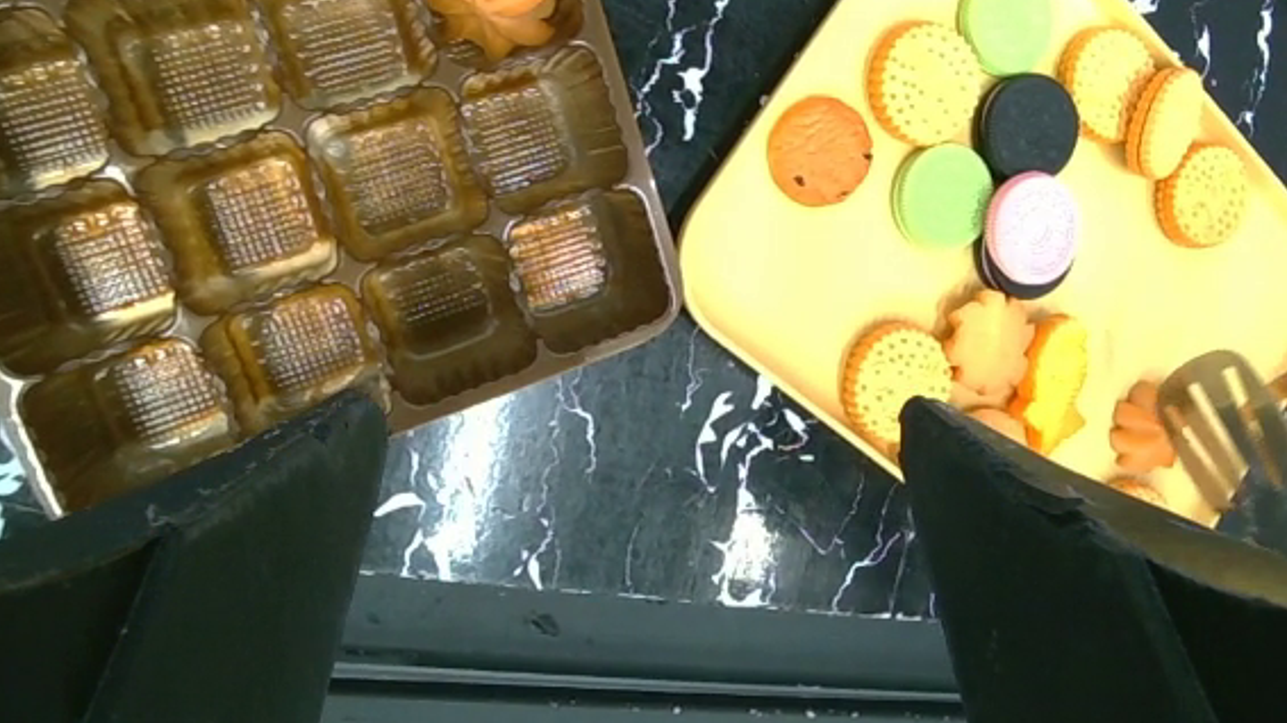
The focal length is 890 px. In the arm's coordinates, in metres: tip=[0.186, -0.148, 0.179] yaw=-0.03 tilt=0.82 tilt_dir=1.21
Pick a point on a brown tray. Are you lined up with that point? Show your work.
Brown tray: pixel (233, 196)
Going straight down, the gripper lands at: (502, 319)
Offset right in the picture ≈ -0.079 m
Offset up in the picture ≈ 0.039 m
Picture right, in the arm's axes = (cos(yaw), sin(yaw)) = (cos(-0.03), sin(-0.03)) = (1.000, -0.030)
Picture up, in the arm's axes = (-sin(yaw), cos(yaw)) = (0.030, 1.000)
Move = offset right * picture right + offset up * picture up = -0.079 * (1.000, -0.030) + 0.039 * (0.030, 1.000) = (-0.078, 0.041) m
Goal = tip + move = (0.186, -0.148) + (-0.078, 0.041) = (0.108, -0.107) m
Length of the move = sqrt((-0.078)^2 + 0.041^2) = 0.088 m
Lined up (within 0.02 m)? 0.088 >= 0.02, so no
